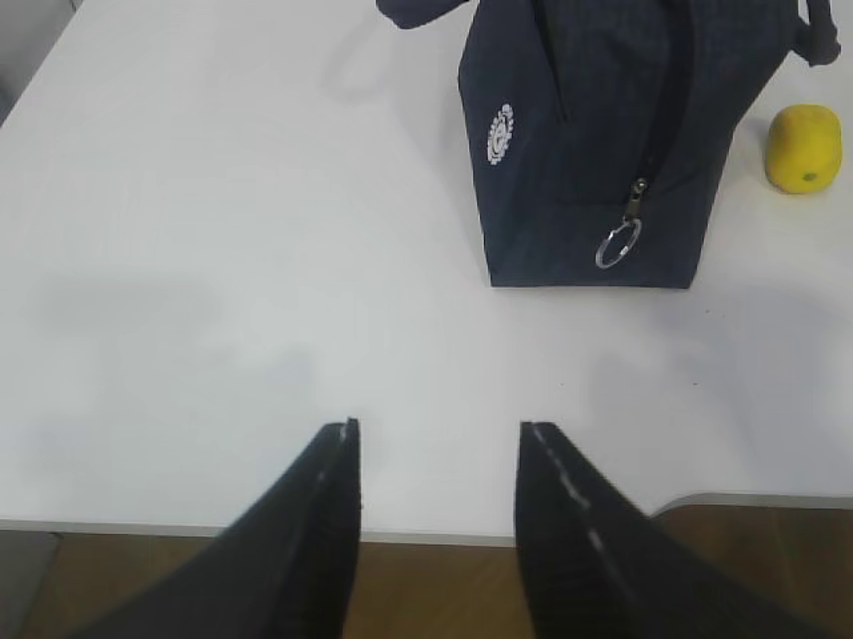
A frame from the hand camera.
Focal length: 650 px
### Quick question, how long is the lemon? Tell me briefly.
The physical length of the lemon comes to roughly 6.4 centimetres.

